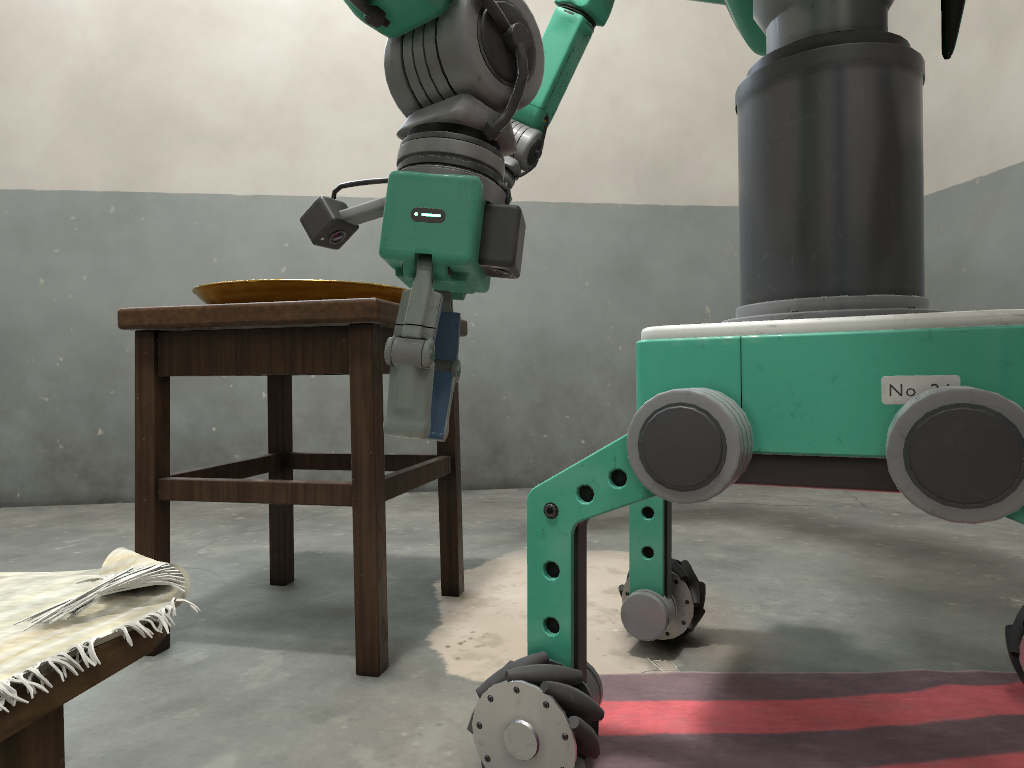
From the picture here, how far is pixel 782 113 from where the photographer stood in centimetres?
62.4

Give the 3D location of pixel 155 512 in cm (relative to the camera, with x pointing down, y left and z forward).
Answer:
(16.5, 45.7, 91.2)

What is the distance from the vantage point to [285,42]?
2112 millimetres

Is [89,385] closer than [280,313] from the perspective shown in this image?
No

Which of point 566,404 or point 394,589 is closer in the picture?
point 394,589

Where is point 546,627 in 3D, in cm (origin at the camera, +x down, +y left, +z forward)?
(22.1, -3.1, 64.6)

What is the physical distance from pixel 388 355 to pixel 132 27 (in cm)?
221.4

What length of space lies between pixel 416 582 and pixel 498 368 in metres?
1.072

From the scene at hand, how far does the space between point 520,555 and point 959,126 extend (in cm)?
182.2

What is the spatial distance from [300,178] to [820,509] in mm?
1731

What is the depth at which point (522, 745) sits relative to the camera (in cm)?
58.5

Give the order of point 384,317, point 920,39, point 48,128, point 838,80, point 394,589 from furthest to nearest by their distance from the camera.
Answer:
point 920,39
point 48,128
point 394,589
point 384,317
point 838,80

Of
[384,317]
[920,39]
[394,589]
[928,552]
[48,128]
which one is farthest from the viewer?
[920,39]

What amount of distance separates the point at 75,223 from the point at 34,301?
0.819ft

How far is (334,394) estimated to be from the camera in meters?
2.144

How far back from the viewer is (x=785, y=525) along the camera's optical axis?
1643 millimetres

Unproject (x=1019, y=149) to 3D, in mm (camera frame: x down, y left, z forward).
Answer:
(-620, -1341, 1877)

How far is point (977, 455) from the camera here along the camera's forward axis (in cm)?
45.6

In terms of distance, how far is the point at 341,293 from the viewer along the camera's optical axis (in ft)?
3.023

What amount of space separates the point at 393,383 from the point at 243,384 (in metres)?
1.876

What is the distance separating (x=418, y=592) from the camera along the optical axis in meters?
1.170

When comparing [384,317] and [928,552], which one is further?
[928,552]

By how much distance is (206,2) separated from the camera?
2.078m
